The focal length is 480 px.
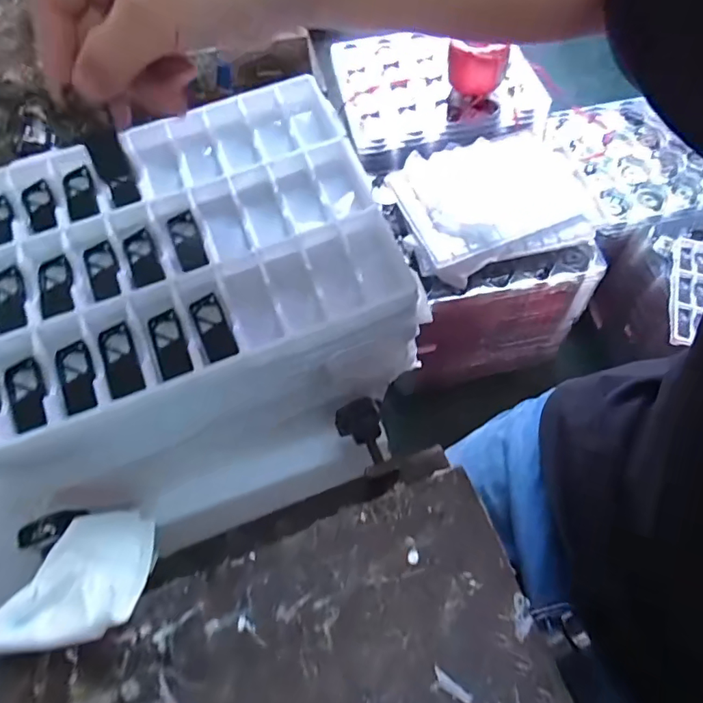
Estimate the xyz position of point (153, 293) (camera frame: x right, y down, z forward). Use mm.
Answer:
(-134, -40, 341)

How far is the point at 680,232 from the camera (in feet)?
2.994

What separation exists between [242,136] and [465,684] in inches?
16.16

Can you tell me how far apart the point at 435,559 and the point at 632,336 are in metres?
0.863

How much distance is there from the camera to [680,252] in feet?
2.803

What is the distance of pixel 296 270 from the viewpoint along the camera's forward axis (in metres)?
0.356

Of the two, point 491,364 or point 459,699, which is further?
point 491,364

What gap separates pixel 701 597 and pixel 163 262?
482 millimetres

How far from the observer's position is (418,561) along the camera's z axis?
285mm

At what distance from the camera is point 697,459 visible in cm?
40.9

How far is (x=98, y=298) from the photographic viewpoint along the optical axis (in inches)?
13.46

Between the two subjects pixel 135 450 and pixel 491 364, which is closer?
pixel 135 450

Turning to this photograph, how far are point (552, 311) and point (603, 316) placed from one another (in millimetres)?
236

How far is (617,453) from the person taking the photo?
427 mm

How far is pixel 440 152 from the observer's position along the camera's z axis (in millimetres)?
896

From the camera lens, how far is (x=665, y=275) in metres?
0.871

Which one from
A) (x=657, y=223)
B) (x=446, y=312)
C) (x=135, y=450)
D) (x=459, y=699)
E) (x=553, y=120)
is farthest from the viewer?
(x=553, y=120)

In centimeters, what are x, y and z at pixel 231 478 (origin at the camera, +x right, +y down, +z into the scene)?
(-9.4, 10.1, 38.8)

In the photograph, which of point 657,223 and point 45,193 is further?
point 657,223

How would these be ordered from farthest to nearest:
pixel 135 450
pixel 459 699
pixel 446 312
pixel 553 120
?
pixel 553 120 > pixel 446 312 > pixel 135 450 > pixel 459 699

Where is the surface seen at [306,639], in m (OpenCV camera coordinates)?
(-0.025, 0.161, 0.270)

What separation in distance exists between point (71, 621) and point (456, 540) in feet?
0.712

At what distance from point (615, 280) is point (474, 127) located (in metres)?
0.446
